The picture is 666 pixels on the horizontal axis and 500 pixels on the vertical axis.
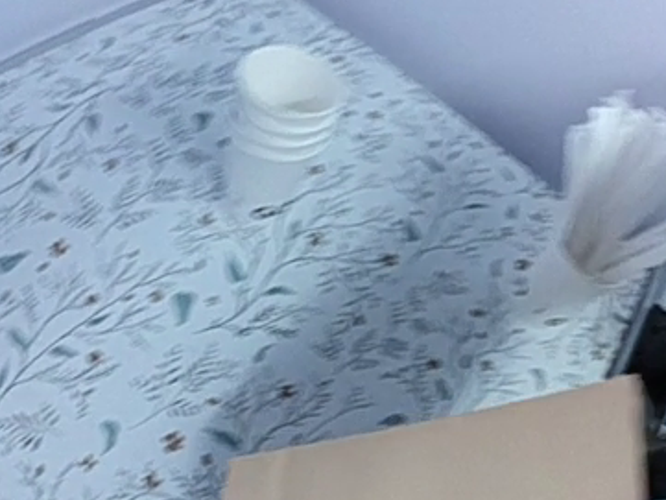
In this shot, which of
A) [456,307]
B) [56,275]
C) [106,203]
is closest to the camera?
[56,275]

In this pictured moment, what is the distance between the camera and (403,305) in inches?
23.34

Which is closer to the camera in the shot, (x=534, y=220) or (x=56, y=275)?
(x=56, y=275)

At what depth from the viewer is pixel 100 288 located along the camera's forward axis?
0.513m

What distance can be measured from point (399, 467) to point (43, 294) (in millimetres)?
341

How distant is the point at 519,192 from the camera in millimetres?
735

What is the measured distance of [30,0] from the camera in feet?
1.998

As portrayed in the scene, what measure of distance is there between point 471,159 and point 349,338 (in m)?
0.305

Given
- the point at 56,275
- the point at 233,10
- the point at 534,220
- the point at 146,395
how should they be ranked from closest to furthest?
the point at 146,395 → the point at 56,275 → the point at 534,220 → the point at 233,10

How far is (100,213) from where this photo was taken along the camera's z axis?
1.818 ft

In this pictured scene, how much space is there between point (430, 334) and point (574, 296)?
0.142 m

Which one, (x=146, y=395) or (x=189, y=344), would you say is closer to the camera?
(x=146, y=395)

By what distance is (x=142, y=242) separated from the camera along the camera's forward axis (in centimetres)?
55.0

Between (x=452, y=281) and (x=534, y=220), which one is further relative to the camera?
(x=534, y=220)

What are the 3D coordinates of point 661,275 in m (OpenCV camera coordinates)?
(0.420, 0.034, 0.730)

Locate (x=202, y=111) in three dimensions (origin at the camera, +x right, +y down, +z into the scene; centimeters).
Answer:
(-14.3, -14.9, 66.0)

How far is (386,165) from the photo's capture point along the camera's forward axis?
0.694 m

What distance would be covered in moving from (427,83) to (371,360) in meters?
0.465

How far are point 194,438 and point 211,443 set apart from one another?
0.044ft

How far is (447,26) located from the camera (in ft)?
2.595

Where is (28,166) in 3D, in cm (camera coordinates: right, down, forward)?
(-29.5, -7.9, 55.7)

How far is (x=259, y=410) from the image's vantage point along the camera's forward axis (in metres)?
0.495

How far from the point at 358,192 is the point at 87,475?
1.268 feet
